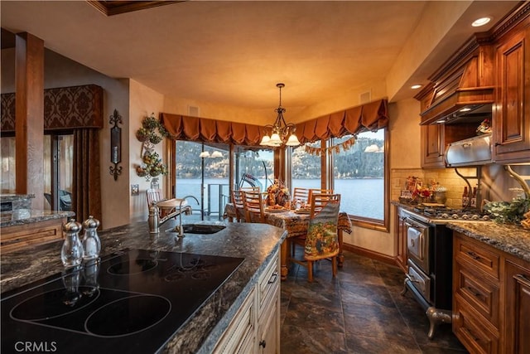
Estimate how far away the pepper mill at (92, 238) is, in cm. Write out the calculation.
Edge pixels: (90, 215), (92, 260)
Actual span ≈ 19.3 cm
Apparent span = √((92 − 90)² + (260 − 215)²) = 45 px
Focal length ≈ 250 px
Depth = focal length × actual span ÷ apparent span = 250 × 19.3 ÷ 45 = 107.2 cm
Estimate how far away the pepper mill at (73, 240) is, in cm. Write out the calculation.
Edge pixels: (71, 218), (71, 267)
Actual span ≈ 19.6 cm
Apparent span = 267 − 218 = 49 px
Depth = focal length × actual span ÷ apparent span = 250 × 19.6 ÷ 49 = 100.0 cm
